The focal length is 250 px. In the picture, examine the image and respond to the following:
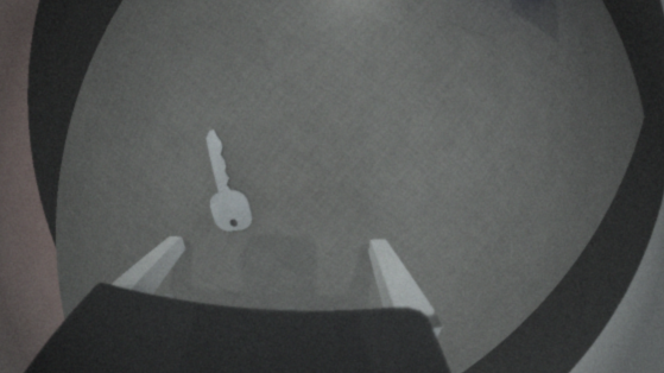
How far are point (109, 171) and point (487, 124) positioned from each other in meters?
0.202

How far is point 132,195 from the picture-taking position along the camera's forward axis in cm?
10.5

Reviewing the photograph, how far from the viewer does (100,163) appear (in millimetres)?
98

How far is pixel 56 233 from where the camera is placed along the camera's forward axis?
10.9 centimetres

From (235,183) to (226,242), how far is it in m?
0.032

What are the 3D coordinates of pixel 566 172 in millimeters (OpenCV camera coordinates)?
(156, -11, 114)

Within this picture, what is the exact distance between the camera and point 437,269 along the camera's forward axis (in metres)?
0.127

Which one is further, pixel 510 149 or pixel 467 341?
pixel 467 341

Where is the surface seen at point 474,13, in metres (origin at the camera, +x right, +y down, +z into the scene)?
(0.070, -0.085, 0.088)

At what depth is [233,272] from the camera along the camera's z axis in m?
0.121

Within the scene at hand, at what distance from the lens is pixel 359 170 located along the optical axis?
0.355 ft

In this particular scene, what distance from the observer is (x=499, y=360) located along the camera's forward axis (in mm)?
175

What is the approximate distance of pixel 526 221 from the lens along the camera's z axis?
0.400ft

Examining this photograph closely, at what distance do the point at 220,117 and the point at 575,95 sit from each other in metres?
0.209

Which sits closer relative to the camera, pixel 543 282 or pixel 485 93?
pixel 485 93

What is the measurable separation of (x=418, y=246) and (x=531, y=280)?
11.7 centimetres

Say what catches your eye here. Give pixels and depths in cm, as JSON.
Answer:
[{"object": "key", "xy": [227, 196], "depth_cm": 10.5}]
